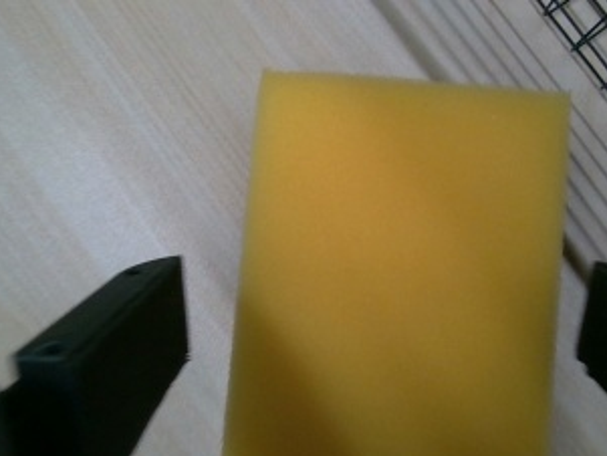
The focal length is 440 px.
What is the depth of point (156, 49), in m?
0.129
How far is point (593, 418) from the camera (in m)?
0.120
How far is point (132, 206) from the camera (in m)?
0.128
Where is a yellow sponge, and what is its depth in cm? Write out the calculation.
Position in the image: (400, 273)
Opposite edges: (241, 276), (557, 298)
Size in the image = √((557 − 241)² + (298 − 276)²) = 317 px
Actual size ≈ 6.6 cm
Distance from the camera = focal length × actual size ÷ size in the image = 440 × 6.6 ÷ 317 = 9.2 cm
